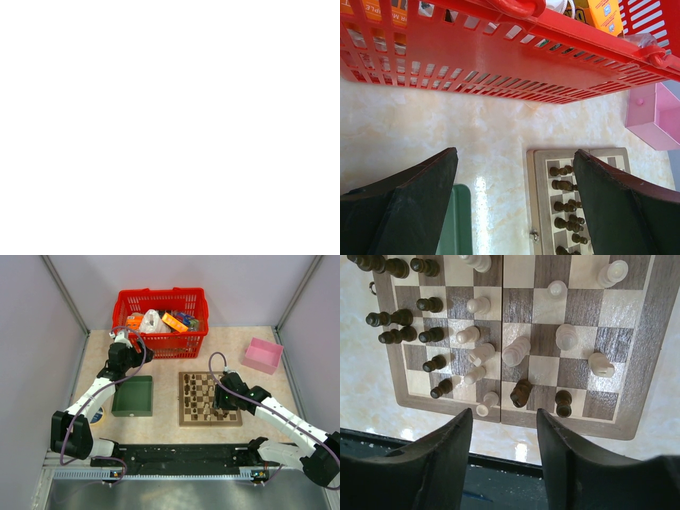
Q: I want to know how far the board at (579, 426) is from the camera. Reply in plain English.
A: The camera sees the board at (579, 426) at a depth of 22.3 cm.
Q: Would you say the spot at pixel (402, 436) sits under 15 cm away from the camera? Reply YES or NO.
A: NO
Q: the spot at pixel (486, 307) further from lens than the bench at (361, 393)
Reply YES or NO.
A: NO
Q: how far away is the spot at pixel (456, 458) from the camera in this shot
Reply in plain English.
A: The camera sees the spot at pixel (456, 458) at a depth of 9.8 cm.
Q: Which is nearer to the camera, would you say: the spot at pixel (659, 386) or the spot at pixel (364, 267)? Reply in plain English.
A: From the camera's viewpoint, the closer of the spot at pixel (659, 386) and the spot at pixel (364, 267) is the spot at pixel (364, 267).
Q: what is distance of the spot at pixel (616, 434) to the camera
Reply in plain English.
A: In camera coordinates, the spot at pixel (616, 434) has a depth of 21.7 cm.
Q: Say the depth of the spot at pixel (639, 292). Reply in plain English.
A: The distance from the camera to the spot at pixel (639, 292) is 16.9 cm.
